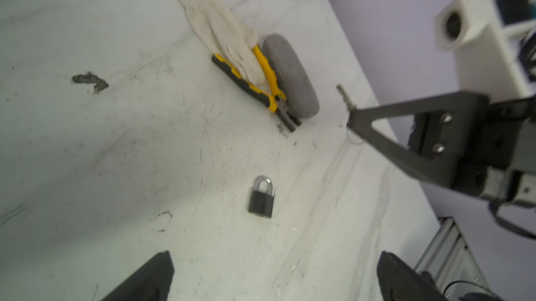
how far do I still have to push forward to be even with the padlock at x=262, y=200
about 16.3 cm

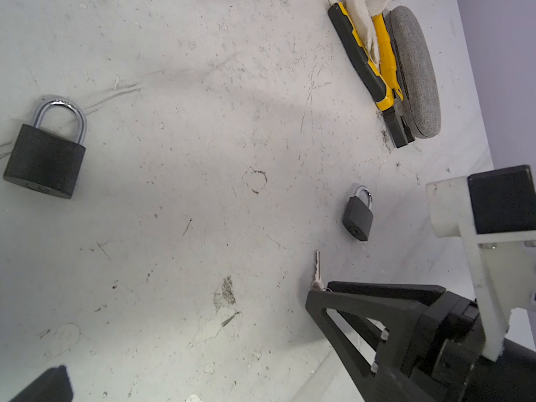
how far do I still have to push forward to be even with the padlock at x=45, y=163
about 9.3 cm

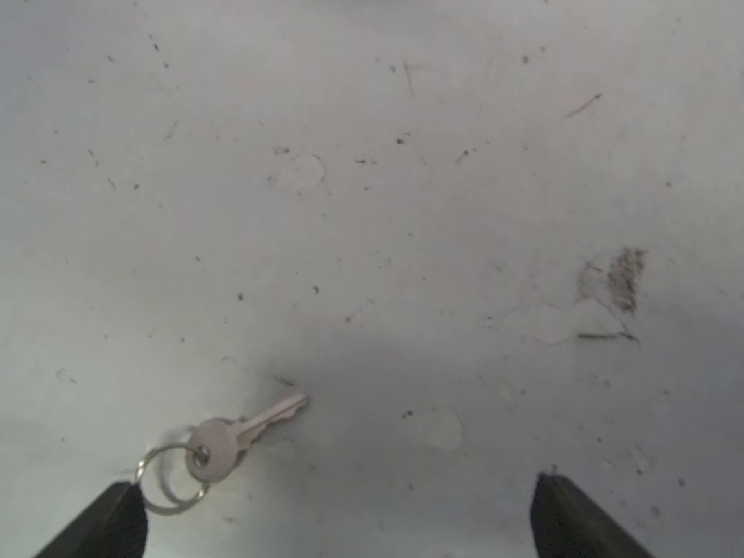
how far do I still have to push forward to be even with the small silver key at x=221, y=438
about 3.7 cm

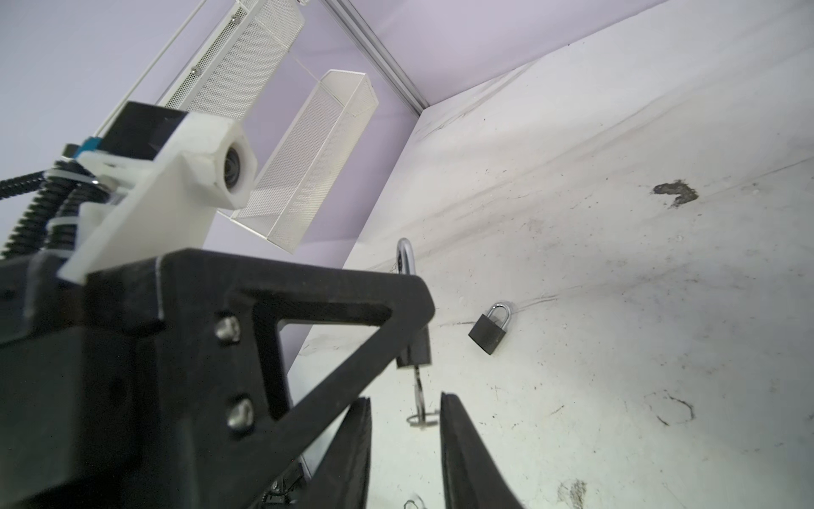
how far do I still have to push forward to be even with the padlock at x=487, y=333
about 16.9 cm

